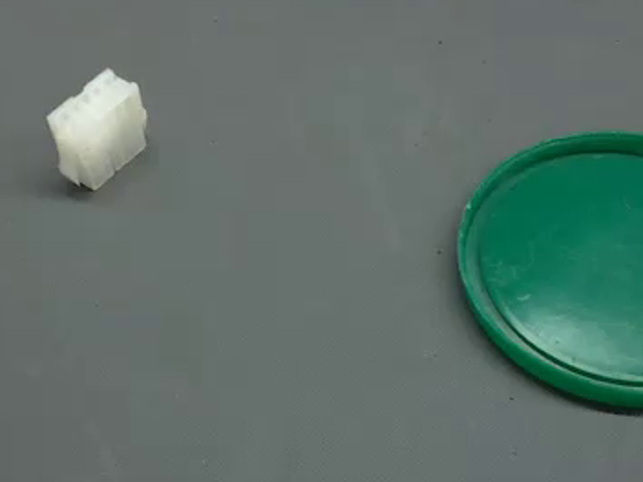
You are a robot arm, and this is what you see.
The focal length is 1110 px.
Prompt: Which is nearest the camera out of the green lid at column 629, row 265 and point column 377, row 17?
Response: The green lid at column 629, row 265

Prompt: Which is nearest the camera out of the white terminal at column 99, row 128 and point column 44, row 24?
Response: The white terminal at column 99, row 128

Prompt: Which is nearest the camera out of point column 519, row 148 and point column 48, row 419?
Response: Point column 48, row 419

